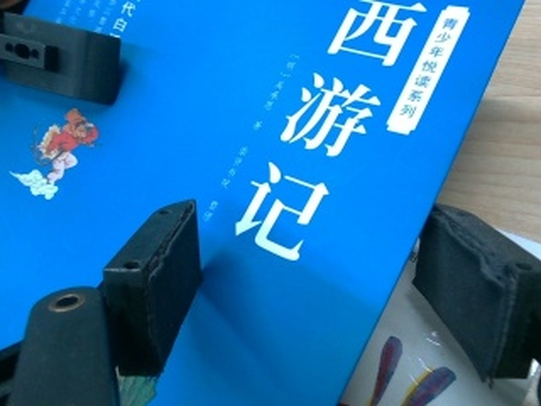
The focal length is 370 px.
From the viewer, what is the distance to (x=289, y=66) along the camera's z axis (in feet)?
0.380

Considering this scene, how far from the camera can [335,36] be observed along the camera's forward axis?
0.111 metres

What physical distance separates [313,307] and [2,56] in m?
0.127

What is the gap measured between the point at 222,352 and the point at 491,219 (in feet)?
0.319

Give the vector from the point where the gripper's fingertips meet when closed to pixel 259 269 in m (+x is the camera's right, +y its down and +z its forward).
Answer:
(-0.014, 0.009, -0.016)

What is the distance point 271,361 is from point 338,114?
66mm

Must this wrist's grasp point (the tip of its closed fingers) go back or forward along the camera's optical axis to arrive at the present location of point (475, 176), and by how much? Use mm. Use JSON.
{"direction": "forward", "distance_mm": 20}

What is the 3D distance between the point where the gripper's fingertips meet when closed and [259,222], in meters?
0.020

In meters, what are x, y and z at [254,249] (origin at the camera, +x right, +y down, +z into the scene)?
(-0.004, 0.012, 0.097)

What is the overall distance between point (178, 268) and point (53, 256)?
0.229 feet

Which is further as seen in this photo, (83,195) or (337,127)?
(83,195)

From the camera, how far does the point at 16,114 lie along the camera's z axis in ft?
0.486

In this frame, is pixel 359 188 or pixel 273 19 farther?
pixel 273 19

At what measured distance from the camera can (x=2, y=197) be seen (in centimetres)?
14.1

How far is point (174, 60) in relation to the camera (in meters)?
0.135

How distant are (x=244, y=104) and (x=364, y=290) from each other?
68 mm

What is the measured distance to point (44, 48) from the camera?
11.9cm

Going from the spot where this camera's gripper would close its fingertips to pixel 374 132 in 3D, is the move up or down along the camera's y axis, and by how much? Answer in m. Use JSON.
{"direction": "up", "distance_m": 0.027}

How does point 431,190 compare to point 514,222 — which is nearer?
point 431,190

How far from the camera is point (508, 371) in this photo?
68mm

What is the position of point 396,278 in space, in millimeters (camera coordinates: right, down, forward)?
(29, 17, 84)

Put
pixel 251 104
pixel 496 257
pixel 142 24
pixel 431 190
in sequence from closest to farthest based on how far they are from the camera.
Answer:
pixel 496 257, pixel 431 190, pixel 251 104, pixel 142 24

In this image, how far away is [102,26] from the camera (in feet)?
0.503

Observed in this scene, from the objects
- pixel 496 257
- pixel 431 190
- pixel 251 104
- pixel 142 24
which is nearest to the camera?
pixel 496 257

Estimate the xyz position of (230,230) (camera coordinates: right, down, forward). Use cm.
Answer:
(-1.1, 0.8, 10.1)

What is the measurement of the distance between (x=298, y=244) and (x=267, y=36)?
7.4 centimetres

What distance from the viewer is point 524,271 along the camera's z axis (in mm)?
60
